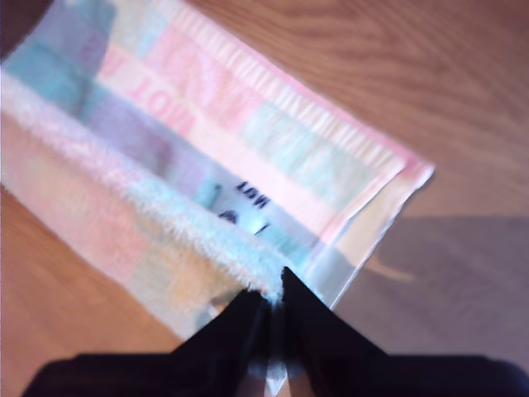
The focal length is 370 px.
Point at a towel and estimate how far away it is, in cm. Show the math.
Location: (166, 165)
Opposite edges: (9, 54), (352, 280)
Apparent size = √((352 − 9)² + (280 − 54)²) = 411 px
Real size ≈ 24.6 cm
Depth = focal length × real size / apparent size = 370 × 24.6 / 411 = 22.1 cm
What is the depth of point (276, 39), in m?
0.22
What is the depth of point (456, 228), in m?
0.19
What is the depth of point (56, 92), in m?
0.22
